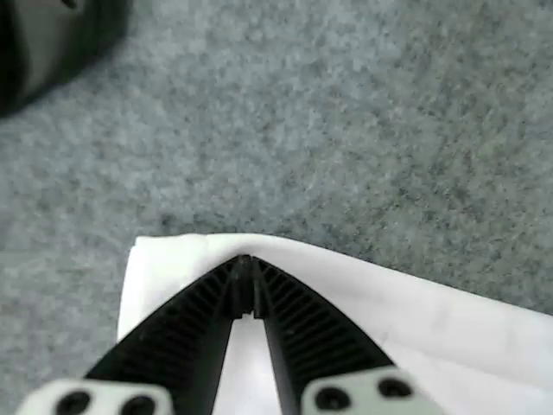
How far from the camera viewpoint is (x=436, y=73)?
126 millimetres

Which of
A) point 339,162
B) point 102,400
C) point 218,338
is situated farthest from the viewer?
point 339,162

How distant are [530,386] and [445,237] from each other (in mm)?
74

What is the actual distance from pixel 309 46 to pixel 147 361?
9.8 centimetres

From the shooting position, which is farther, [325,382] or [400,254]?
[400,254]

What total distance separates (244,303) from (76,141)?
0.238ft

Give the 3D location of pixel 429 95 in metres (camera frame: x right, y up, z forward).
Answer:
(0.053, 0.034, 0.127)

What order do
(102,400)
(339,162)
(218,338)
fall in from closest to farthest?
(102,400), (218,338), (339,162)

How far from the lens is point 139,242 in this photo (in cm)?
13.1

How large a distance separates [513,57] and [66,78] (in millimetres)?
140

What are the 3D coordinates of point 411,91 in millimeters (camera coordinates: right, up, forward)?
(47, 36, 126)

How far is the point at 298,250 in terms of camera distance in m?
0.135

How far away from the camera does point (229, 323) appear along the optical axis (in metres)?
0.114

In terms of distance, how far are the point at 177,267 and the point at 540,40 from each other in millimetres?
139

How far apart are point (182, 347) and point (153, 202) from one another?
0.054 meters

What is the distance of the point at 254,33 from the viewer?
0.393 ft

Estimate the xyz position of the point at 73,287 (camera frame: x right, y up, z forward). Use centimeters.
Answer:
(-6.3, -2.8, 13.1)

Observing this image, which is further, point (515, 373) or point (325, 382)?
point (515, 373)

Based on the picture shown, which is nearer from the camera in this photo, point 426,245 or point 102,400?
point 102,400

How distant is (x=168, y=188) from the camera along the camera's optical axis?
0.128 metres

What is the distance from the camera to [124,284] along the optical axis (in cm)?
13.2

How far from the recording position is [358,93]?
0.125m

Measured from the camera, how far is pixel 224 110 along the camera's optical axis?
124 millimetres
